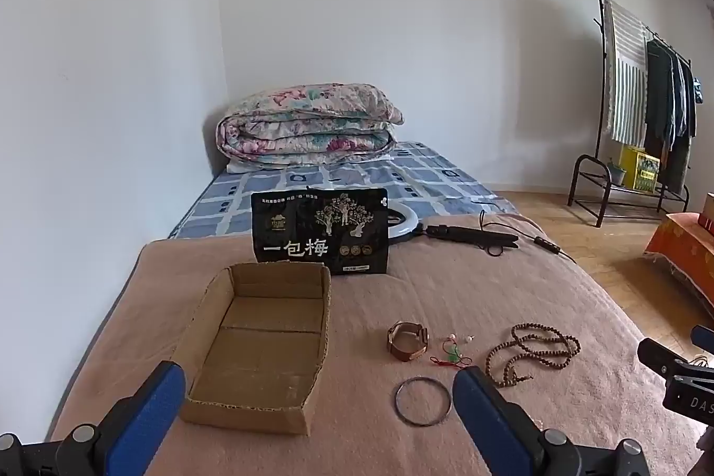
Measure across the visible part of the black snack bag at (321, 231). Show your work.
Actual span ≈ 23.5 cm
Endpoints: (252, 232), (388, 231)
Span in pixels = sqrt((388 - 252)^2 + (232 - 231)^2) = 136 px
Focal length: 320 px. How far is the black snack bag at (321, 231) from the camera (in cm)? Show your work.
Depth = focal length * actual span / span in pixels = 320 * 23.5 / 136 = 55.3 cm
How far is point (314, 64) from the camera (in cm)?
142.8
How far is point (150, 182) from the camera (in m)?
0.72
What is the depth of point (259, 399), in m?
0.36
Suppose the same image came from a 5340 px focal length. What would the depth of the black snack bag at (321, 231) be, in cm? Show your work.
Depth = focal length * actual span / span in pixels = 5340 * 23.5 / 136 = 922.7 cm
